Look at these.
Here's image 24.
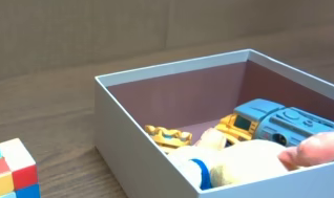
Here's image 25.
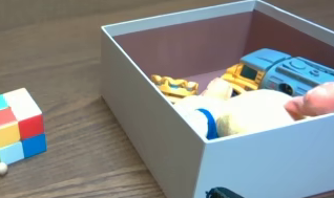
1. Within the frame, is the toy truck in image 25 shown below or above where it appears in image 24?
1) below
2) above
2) above
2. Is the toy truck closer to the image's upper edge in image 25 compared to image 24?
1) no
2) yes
2) yes
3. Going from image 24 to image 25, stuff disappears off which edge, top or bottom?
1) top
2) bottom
1) top
